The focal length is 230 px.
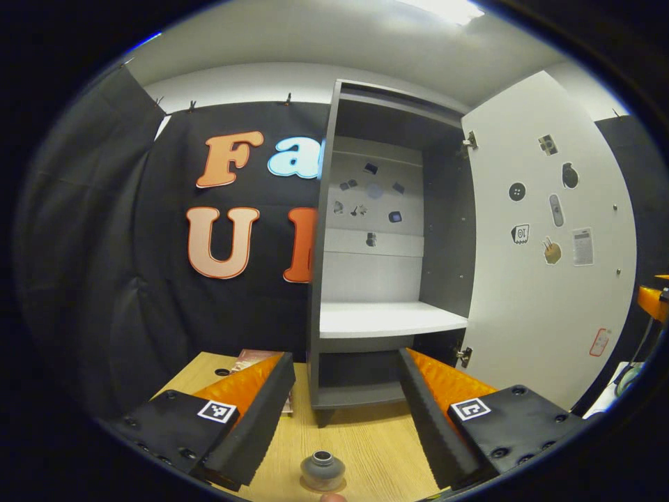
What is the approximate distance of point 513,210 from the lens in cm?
31.8

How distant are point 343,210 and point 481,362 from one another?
0.60 meters

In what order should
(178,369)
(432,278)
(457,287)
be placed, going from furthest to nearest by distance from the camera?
(178,369), (432,278), (457,287)

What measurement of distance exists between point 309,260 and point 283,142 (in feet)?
1.95

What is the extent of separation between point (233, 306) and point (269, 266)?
0.24m

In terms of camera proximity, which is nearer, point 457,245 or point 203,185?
point 457,245

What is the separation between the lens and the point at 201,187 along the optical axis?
78.6cm

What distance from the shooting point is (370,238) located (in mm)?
677

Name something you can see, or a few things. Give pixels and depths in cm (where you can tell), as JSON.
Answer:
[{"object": "bottle", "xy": [322, 471]}, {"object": "cabinet", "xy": [379, 328], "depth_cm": 39.3}]

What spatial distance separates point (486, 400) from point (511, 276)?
36.6 centimetres

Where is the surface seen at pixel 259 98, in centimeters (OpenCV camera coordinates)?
(-39.4, -89.0, 84.5)

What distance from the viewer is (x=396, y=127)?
53.7cm

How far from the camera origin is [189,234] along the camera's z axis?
771mm

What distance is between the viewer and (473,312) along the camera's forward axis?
0.40 m

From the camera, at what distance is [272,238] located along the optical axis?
0.82 meters

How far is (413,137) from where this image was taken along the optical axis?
1.957ft

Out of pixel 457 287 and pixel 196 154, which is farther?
pixel 196 154

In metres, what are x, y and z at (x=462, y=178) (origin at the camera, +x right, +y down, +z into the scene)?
(0.339, -0.223, 0.496)
